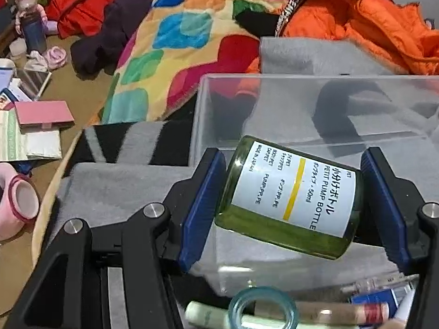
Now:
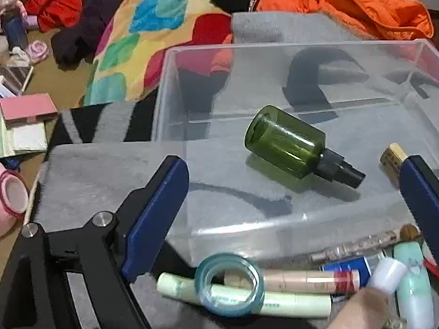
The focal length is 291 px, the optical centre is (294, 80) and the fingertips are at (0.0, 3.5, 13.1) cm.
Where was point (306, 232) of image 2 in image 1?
[336, 265]
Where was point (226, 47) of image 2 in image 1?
[260, 77]
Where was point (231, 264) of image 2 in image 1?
[266, 296]
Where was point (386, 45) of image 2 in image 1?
[417, 80]
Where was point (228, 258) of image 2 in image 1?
[264, 291]
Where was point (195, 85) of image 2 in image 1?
[226, 112]
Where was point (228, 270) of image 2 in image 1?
[260, 302]
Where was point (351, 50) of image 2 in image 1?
[381, 83]
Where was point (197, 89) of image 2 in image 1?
[228, 114]
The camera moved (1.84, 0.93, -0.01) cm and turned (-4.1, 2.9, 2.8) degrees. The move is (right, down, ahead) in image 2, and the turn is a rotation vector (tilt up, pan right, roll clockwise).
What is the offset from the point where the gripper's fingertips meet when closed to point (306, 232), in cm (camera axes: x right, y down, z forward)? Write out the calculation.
In image 1: (336, 265)
Lens distortion: too large to triangulate
Estimated depth: about 14.7 cm
Right of the camera: about 0.7 cm
Down from the camera: about 8.5 cm
Offset = (right, down, depth) - fingertips = (0.7, 8.5, 14.7) - (0.0, 3.5, 13.1) = (0.7, 5.0, 1.6) cm
Between the fingers? no
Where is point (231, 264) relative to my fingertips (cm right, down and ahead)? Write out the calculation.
In image 1: (266, 296)
Lens distortion: too large to triangulate
Estimated depth: about 13.7 cm
Right of the camera: about -3.6 cm
Down from the camera: about 10.4 cm
Offset = (right, down, depth) - fingertips = (-3.6, 10.4, 13.7) - (0.0, 3.5, 13.1) = (-3.6, 6.9, 0.6) cm
Between the fingers? no
